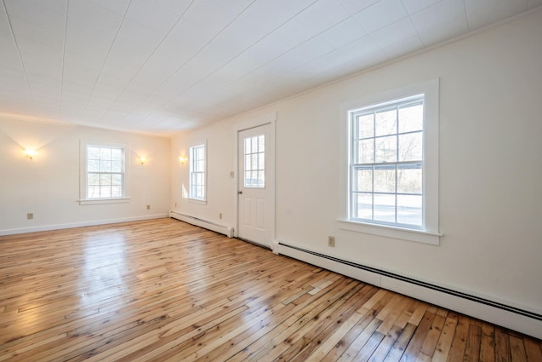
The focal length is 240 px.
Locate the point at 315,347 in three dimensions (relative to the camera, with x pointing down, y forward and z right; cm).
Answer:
(118, 167, 31)

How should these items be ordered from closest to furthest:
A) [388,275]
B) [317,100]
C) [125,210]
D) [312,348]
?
1. [312,348]
2. [388,275]
3. [317,100]
4. [125,210]

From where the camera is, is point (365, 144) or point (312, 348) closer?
point (312, 348)

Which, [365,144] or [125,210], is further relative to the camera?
[125,210]

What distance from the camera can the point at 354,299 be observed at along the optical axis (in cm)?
234

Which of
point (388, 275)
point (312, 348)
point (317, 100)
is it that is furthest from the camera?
point (317, 100)

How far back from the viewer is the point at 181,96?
3.58 meters

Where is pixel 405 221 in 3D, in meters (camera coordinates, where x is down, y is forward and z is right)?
(0.42, 2.50, 1.43)

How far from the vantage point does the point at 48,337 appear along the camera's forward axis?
1.75m

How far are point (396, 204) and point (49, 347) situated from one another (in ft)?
10.5

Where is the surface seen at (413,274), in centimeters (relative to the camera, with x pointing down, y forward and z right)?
(95, 238, 145)

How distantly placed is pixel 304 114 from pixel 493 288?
2.73 metres

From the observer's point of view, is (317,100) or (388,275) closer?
(388,275)

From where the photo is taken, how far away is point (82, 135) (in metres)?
5.59

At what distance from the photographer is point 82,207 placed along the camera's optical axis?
221 inches

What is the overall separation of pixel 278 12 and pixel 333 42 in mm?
644

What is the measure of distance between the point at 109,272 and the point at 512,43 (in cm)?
468

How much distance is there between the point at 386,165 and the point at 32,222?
687 cm

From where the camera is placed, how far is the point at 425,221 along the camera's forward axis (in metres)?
2.33

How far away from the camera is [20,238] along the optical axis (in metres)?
4.53

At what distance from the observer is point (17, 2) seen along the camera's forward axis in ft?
5.56

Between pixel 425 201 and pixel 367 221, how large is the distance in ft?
2.22

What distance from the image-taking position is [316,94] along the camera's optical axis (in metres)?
3.24
